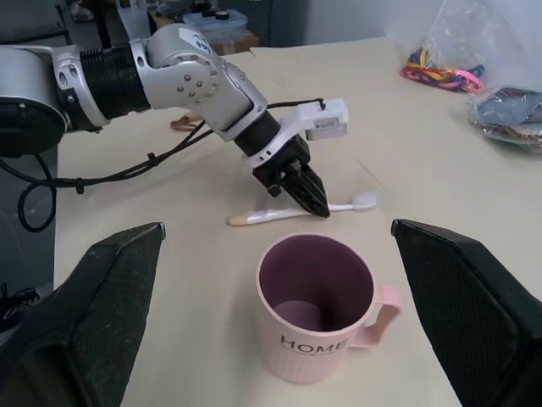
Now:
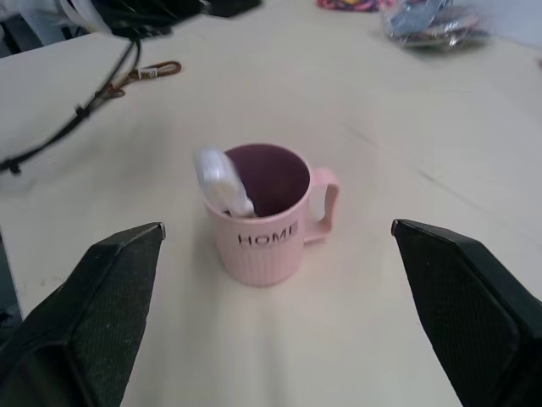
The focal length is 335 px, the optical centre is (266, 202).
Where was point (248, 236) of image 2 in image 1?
[292, 341]
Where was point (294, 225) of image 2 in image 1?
[343, 342]
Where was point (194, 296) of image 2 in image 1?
[218, 372]
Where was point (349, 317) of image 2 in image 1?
out of view
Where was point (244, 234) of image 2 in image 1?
[288, 338]
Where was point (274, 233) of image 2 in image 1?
[320, 346]
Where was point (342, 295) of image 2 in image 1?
out of view
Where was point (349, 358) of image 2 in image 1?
out of view
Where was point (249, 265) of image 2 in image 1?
[283, 362]
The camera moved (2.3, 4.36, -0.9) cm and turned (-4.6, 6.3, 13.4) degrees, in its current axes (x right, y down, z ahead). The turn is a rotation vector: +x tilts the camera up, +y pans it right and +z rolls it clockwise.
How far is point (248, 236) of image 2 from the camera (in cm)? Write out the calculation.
Match in image 1: (292, 341)
Lens distortion: small
Corrected for the turn = (292, 341) rotated by (4.6, -6.3, -13.4) degrees = (283, 305)
Parallax in y = 305 - 236 = 69 px
Pixels from centre = 305 - 202 = 103 px
Depth = (focal length * move down - pixels from centre * move ahead) / parallax = (335 * 4.36 - 103 * (-0.9)) / 69 = (1460.6 - (-92.7)) / 69 = 1553.3 / 69 = 22.5 cm
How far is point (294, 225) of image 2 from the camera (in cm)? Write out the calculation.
Match in image 1: (343, 342)
Lens distortion: small
Corrected for the turn = (343, 342) rotated by (4.6, -6.3, -13.4) degrees = (329, 293)
Parallax in y = 293 - 225 = 68 px
Pixels from centre = 293 - 202 = 91 px
Depth = (focal length * move down - pixels from centre * move ahead) / parallax = (335 * 4.36 - 91 * (-0.9)) / 68 = (1460.6 - (-81.9)) / 68 = 1542.5 / 68 = 22.7 cm
